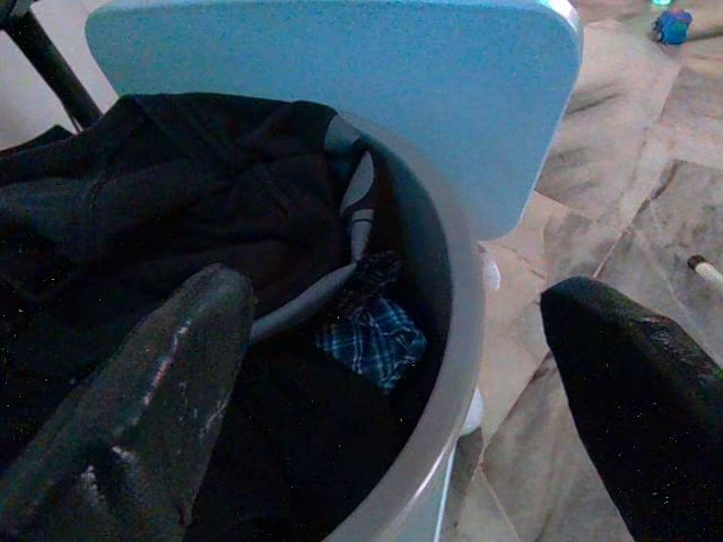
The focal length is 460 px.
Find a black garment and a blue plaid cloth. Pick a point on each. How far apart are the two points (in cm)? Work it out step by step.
Black garment: at (644, 388), depth ≈ 6.9 cm
Blue plaid cloth: at (377, 343), depth ≈ 26.2 cm
Offset in the image plane ≈ 4.2 cm
Depth offset = 26.2 − 6.9 = 19.3 cm
Straight-line distance = √(offset in the image plane² + depth offset²) = √(4.2² + 19.3²) = 19.8 cm
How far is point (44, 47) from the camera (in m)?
0.60
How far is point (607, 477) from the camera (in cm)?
8.0
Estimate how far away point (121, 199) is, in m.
0.24
